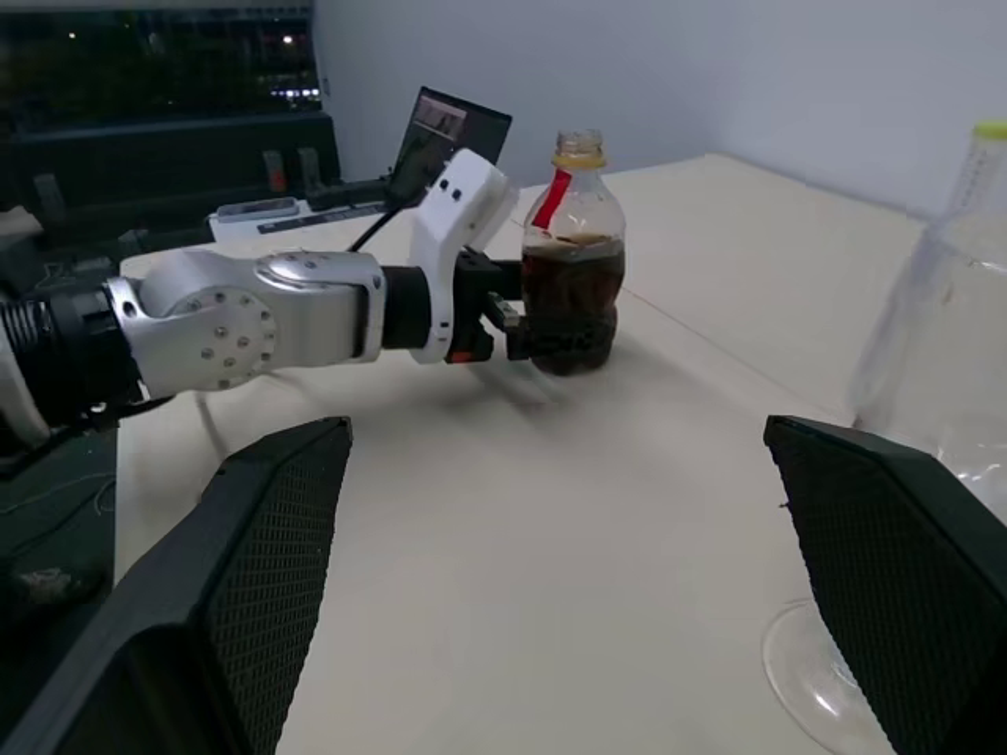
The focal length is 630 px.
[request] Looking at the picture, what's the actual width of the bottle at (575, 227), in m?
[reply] 0.060 m
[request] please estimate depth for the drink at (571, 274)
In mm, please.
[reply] 363 mm
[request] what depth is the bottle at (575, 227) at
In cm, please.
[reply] 35.8 cm
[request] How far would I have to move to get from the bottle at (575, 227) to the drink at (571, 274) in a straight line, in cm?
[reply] 2.7 cm
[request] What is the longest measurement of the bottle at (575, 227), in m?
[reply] 0.147 m
